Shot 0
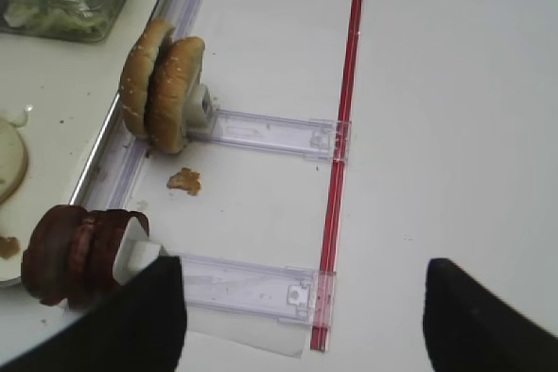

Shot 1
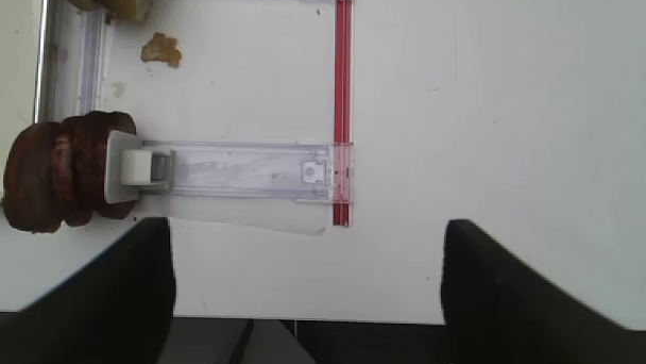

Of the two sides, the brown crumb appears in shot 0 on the left.
